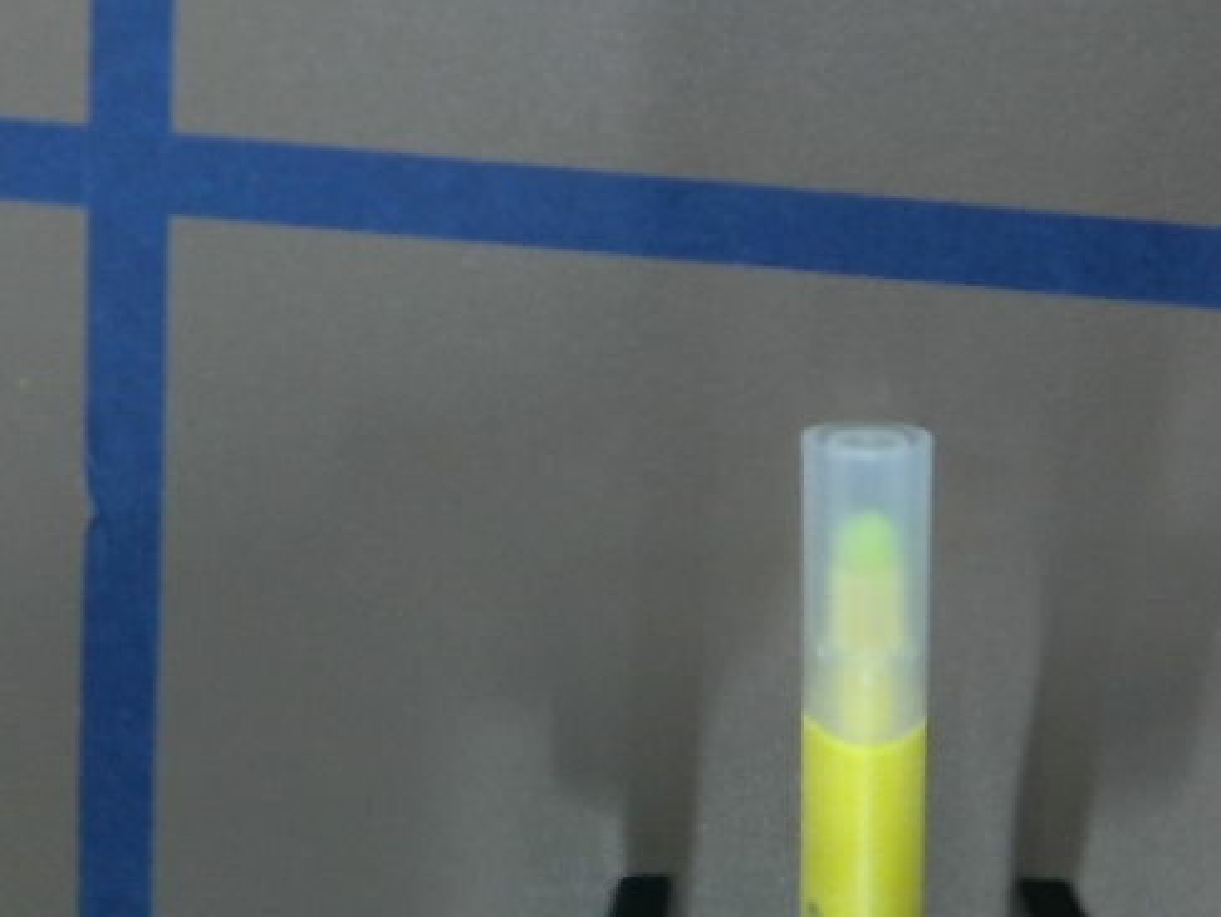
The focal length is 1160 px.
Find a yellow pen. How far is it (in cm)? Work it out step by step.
Location: (870, 471)
Edges: (806, 670), (927, 671)
Span in the image = sqrt((927 - 806)**2 + (671 - 670)**2) = 121 px
Actual span ~ 1.5 cm
Distance = focal length * actual span / span in the image = 1160 * 1.5 / 121 = 14.4 cm
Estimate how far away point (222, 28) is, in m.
0.141
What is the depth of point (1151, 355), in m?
0.146
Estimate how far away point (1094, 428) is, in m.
0.148
